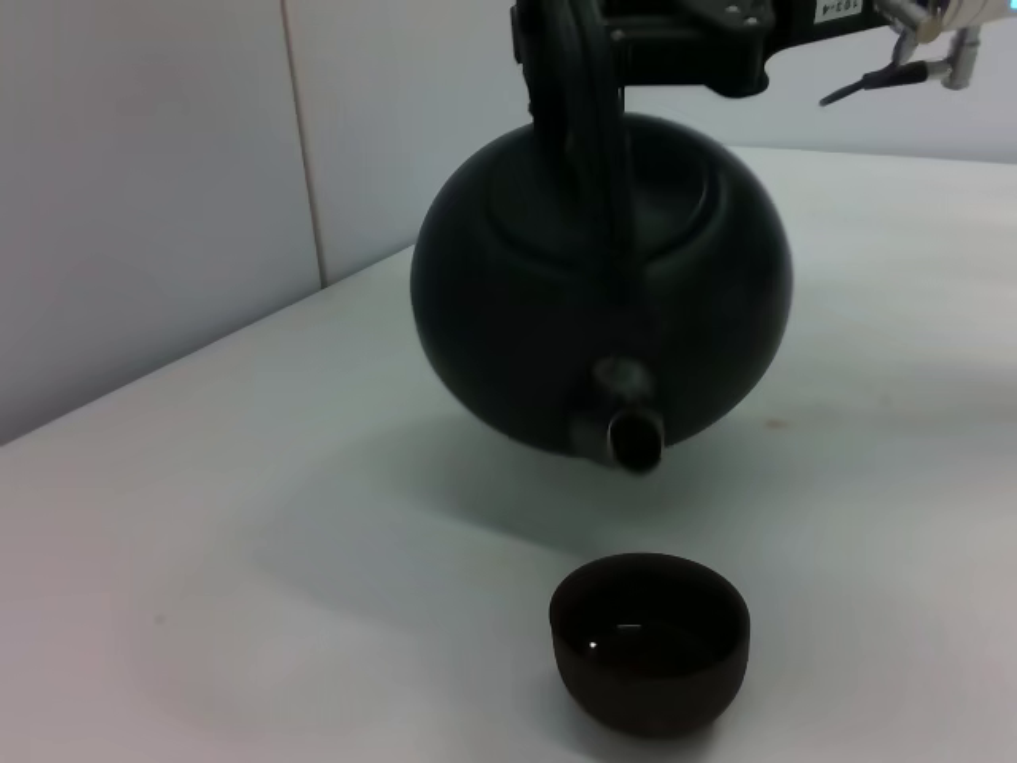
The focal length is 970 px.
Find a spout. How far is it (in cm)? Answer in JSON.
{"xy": [636, 437], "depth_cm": 26.1}
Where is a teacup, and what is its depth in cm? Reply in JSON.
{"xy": [650, 636], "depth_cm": 27.1}
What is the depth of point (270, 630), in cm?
29.7
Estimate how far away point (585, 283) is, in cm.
27.3
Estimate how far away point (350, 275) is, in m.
0.587
